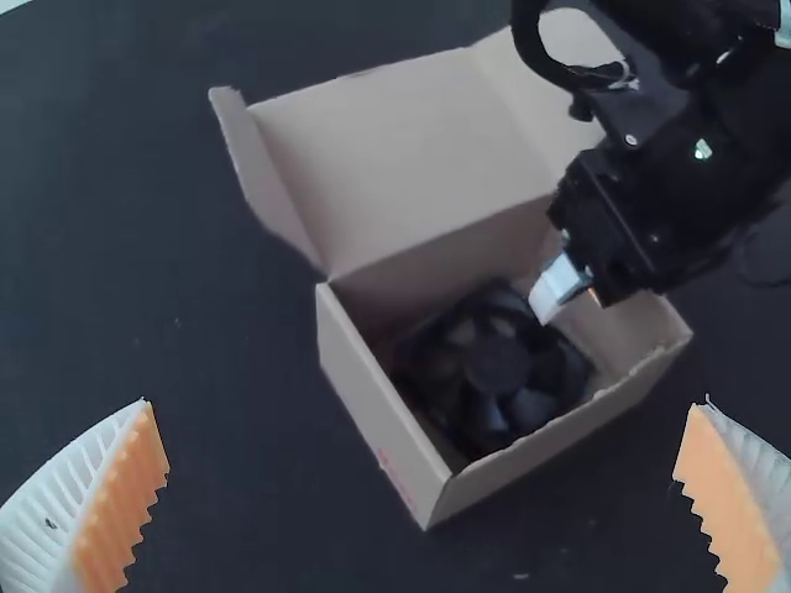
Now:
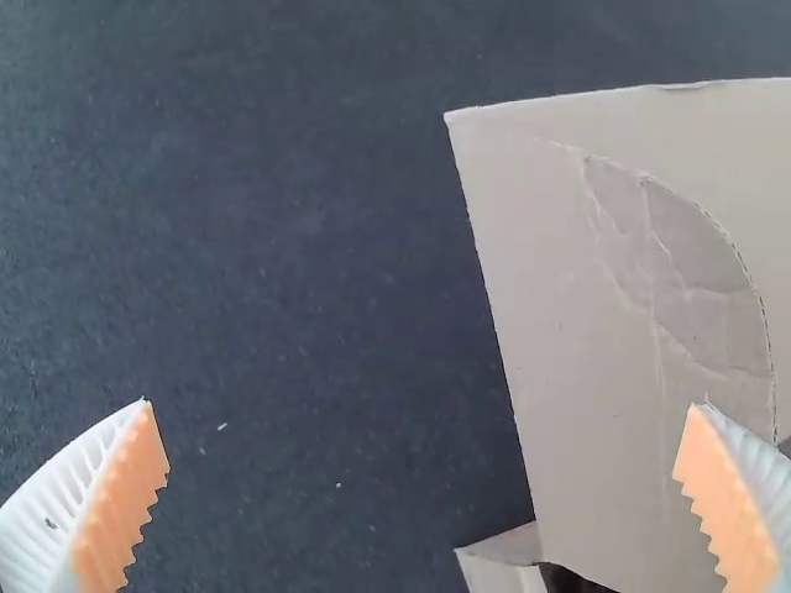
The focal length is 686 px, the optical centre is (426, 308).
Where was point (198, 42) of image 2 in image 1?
[142, 142]
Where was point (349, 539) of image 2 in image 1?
[255, 368]
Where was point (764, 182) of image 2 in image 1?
[438, 100]
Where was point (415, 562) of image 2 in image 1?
[298, 377]
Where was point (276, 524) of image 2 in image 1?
[211, 367]
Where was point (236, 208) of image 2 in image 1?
[175, 218]
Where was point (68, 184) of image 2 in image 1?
[76, 224]
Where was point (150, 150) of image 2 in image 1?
[122, 199]
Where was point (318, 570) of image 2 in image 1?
[238, 389]
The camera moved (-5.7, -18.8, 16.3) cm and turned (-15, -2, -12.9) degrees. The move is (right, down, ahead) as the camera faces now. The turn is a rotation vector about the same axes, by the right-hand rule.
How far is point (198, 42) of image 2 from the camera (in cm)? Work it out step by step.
In image 1: (142, 142)
Lens distortion: too large to triangulate
Depth: about 31.5 cm
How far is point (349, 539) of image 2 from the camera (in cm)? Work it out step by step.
In image 1: (255, 368)
Lens distortion: too large to triangulate
Depth: about 25.7 cm
